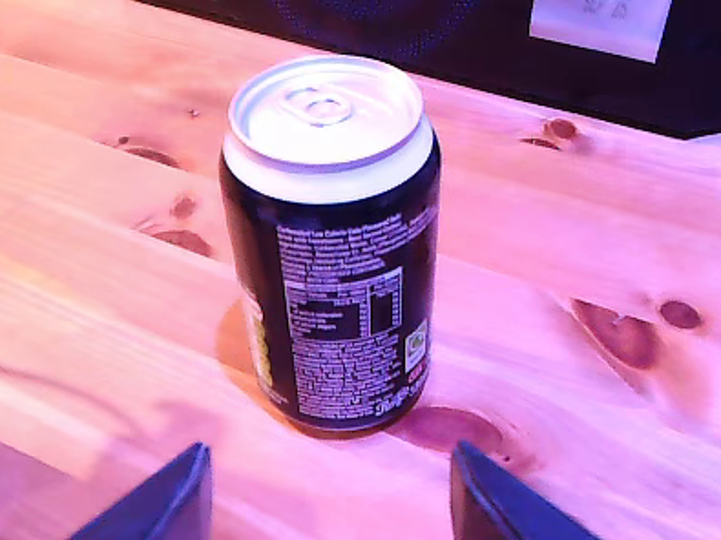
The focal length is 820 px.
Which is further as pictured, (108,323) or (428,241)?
(108,323)

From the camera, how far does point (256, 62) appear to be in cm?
47.8

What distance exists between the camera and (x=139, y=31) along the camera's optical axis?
1.670 feet

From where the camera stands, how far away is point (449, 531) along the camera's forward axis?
0.259 meters

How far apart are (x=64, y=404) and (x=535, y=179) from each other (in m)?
0.230

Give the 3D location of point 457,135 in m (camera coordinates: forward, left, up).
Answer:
(0.417, -0.048, 0.067)

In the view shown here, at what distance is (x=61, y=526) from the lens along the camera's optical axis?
0.860ft

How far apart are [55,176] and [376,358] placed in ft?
0.737

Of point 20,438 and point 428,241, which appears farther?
point 20,438

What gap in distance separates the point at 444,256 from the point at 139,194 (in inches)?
5.87

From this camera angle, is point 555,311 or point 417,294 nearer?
point 417,294

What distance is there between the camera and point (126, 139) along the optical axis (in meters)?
0.425

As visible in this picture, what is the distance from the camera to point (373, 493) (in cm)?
27.0

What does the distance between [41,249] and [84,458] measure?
121 millimetres

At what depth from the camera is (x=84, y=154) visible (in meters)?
0.416

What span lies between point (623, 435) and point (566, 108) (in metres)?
0.199

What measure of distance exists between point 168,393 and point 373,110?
139 millimetres

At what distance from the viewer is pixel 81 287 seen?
0.345 metres

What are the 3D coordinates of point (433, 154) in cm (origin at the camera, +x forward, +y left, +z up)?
(22.8, -2.0, 3.2)

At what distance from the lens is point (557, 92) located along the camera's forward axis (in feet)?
1.388

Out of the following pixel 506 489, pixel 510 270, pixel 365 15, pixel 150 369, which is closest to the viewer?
pixel 506 489

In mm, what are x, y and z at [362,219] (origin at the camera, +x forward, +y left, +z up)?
(219, 0, 13)

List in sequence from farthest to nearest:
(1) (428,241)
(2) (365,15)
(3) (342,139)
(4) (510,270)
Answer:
(2) (365,15)
(4) (510,270)
(1) (428,241)
(3) (342,139)
